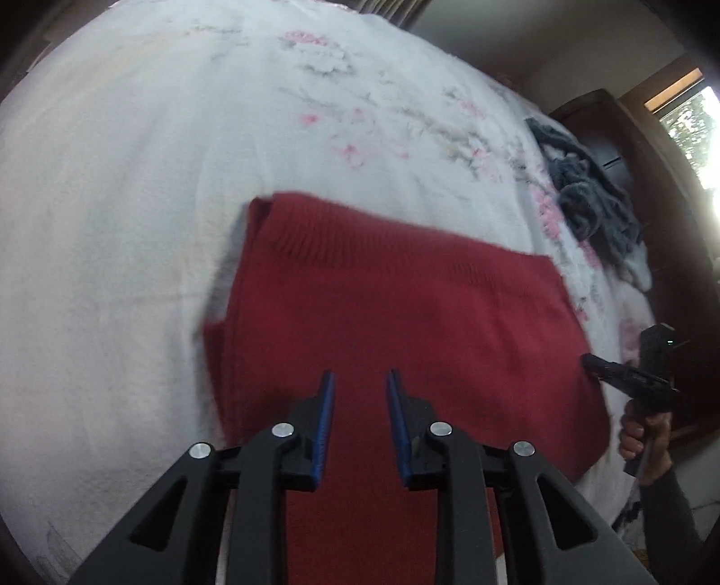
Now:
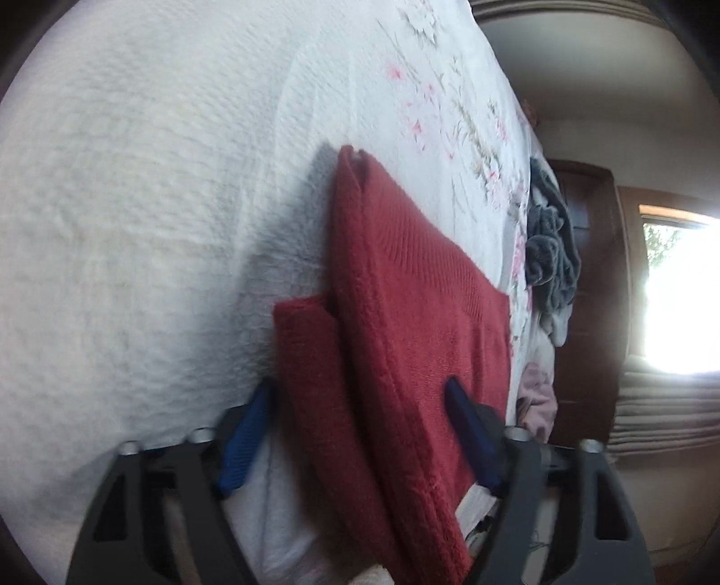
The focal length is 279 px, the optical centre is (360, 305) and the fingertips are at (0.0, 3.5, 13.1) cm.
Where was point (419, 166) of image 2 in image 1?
[362, 180]
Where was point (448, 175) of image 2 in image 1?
[407, 173]
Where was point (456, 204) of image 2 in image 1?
[427, 194]
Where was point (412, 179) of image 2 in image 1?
[355, 194]
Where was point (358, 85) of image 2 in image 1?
[269, 150]
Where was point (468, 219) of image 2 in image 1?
[453, 201]
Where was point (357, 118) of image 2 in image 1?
[272, 174]
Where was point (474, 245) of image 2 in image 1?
[472, 222]
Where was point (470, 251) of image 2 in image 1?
[466, 229]
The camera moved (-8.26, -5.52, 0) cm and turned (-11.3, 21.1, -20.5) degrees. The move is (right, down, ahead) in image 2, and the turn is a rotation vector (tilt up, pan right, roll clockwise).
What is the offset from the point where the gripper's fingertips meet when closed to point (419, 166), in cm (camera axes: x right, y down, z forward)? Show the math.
Match in image 1: (362, 180)
Lens distortion: noticeable, but triangulation still works here
Corrected for the turn = (362, 180) rotated by (11.3, -21.1, 20.5) degrees = (314, 91)
Shift in x = 314 − 419 = -105 px
Pixels from centre = 314 − 360 = -46 px
Depth = (focal length × move right − pixels from centre × move ahead) ÷ shift = (279 × (-8.26) − (-46) × 0) ÷ (-105) = (-2304.54 − 0) ÷ (-105) = -2304.54 ÷ (-105) = 21.9 cm
Right of the camera ≈ 5.2 cm
Down from the camera ≈ -12.2 cm
Offset = (right, down, depth) − fingertips = (5.2, -12.2, 21.9) − (0.0, 3.5, 13.1) = (5.2, -15.7, 8.8) cm
Between the fingers? no
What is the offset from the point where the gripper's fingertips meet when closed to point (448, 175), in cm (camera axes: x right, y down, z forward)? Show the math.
Match in image 1: (407, 173)
Lens distortion: noticeable, but triangulation still works here
Corrected for the turn = (407, 173) rotated by (11.3, -21.1, 20.5) degrees = (363, 113)
Shift in x = 363 − 448 = -85 px
Pixels from centre = 363 − 360 = 3 px
Depth = (focal length × move right − pixels from centre × move ahead) ÷ shift = (279 × (-8.26) − 3 × 0) ÷ (-85) = (-2304.54 − 0) ÷ (-85) = -2304.54 ÷ (-85) = 27.1 cm
Right of the camera ≈ 9.6 cm
Down from the camera ≈ -14.3 cm
Offset = (right, down, depth) − fingertips = (9.6, -14.3, 27.1) − (0.0, 3.5, 13.1) = (9.6, -17.8, 14.0) cm
Between the fingers? no
